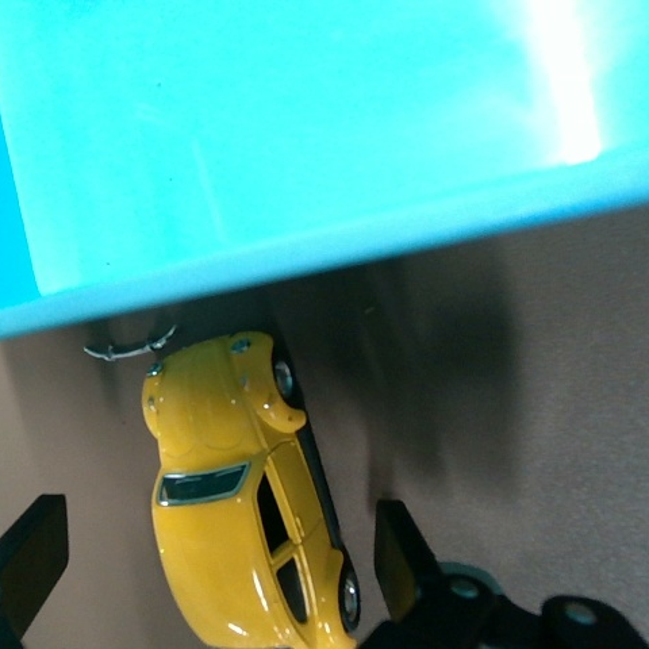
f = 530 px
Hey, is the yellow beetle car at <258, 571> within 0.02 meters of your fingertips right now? No
